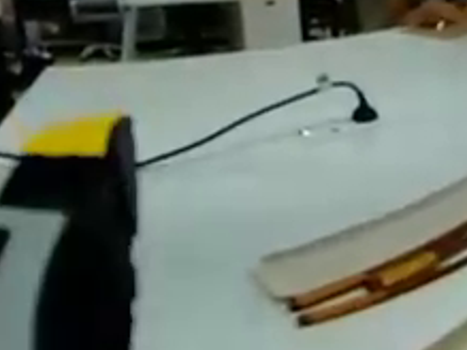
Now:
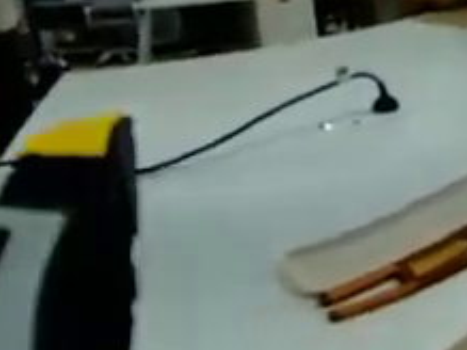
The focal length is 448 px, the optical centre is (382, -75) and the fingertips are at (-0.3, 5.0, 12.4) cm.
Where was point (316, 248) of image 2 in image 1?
[291, 254]
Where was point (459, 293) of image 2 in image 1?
[426, 303]
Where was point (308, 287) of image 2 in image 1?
[280, 291]
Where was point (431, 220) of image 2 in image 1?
[404, 231]
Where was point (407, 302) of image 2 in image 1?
[375, 310]
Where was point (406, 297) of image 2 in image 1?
[374, 305]
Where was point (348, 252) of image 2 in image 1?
[321, 259]
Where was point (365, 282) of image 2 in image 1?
[335, 289]
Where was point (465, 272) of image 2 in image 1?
[433, 283]
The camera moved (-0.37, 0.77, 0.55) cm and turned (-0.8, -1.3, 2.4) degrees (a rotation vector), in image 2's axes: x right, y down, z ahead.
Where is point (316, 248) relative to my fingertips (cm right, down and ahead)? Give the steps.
In image 1: (291, 254)
Lens distortion: too large to triangulate
Estimated depth ≈ 27.3 cm
Right of the camera ≈ -5.0 cm
Down from the camera ≈ 24.6 cm
From the fingertips = (right, down, depth) - fingertips = (-5.0, 24.6, 27.3) - (-0.3, 5.0, 12.4) = (-4.7, 19.6, 14.9) cm
Would the fingertips close on that exact spot? no
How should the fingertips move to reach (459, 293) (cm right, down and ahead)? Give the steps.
In image 1: (426, 303)
Lens distortion: too large to triangulate
Estimated depth ≈ 20.9 cm
Right of the camera ≈ 4.9 cm
Down from the camera ≈ 23.4 cm
From the fingertips = (right, down, depth) - fingertips = (4.9, 23.4, 20.9) - (-0.3, 5.0, 12.4) = (5.2, 18.4, 8.5) cm
Would the fingertips close on that exact spot? no
